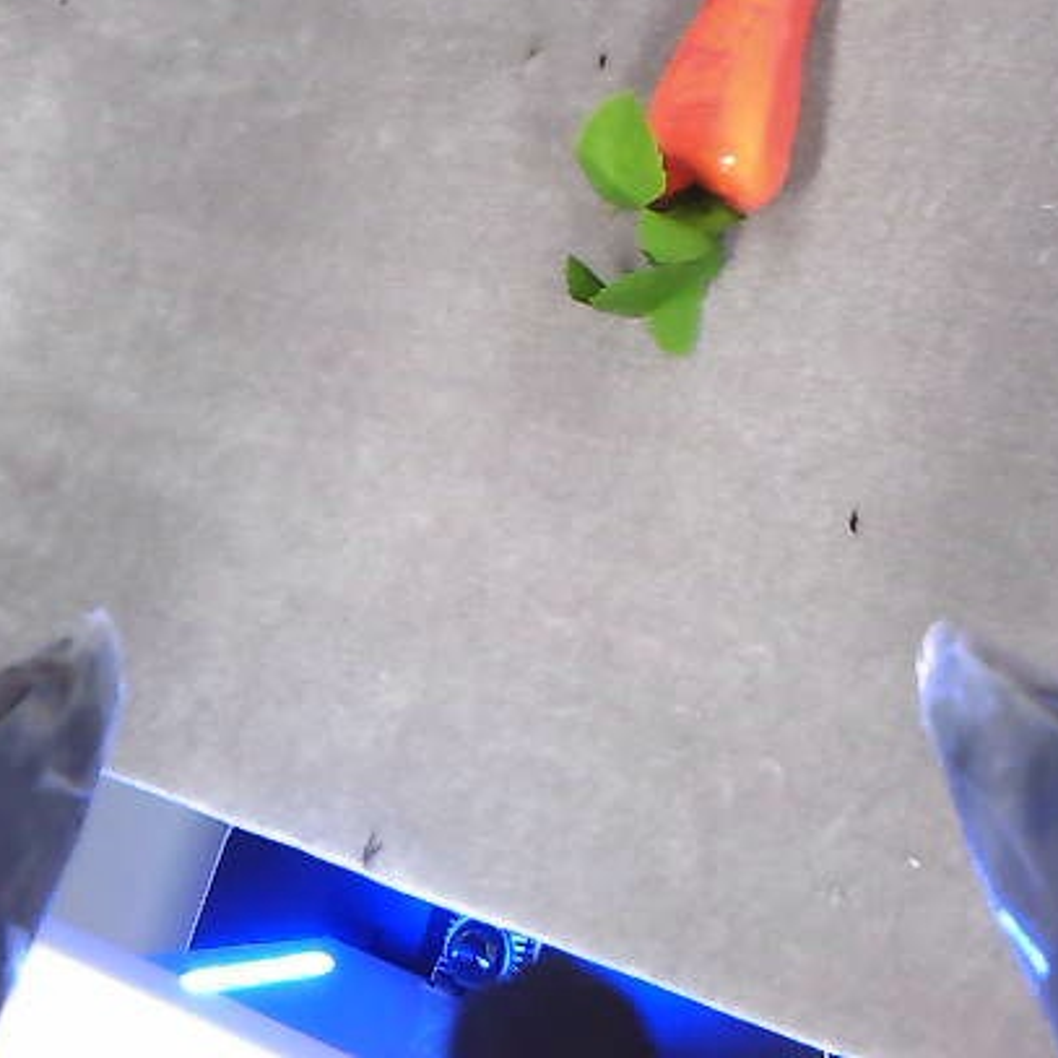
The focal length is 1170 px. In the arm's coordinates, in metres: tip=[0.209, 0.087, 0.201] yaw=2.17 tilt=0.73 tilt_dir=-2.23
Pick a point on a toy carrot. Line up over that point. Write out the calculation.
Toy carrot: pixel (703, 159)
Spot straight below the gripper: (718, 752)
Offset right in the image ≈ 0.007 m
Offset up in the image ≈ 0.152 m
Image right, in the arm's axes = (cos(yaw), sin(yaw)) = (cos(2.17), sin(2.17)) = (-0.564, 0.826)
Image up, in the arm's axes = (-sin(yaw), cos(yaw)) = (-0.826, -0.564)
Move = offset right × image right + offset up × image up = 0.007 × (-0.564, 0.826) + 0.152 × (-0.826, -0.564) = (-0.130, -0.080) m
New position = tip + move = (0.209, 0.087) + (-0.130, -0.080) = (0.079, 0.007) m
Length of the move = √((-0.130)² + (-0.080)²) = 0.153 m
Lined up to begin with (within 0.02 m)? 0.153 ≥ 0.02, so no
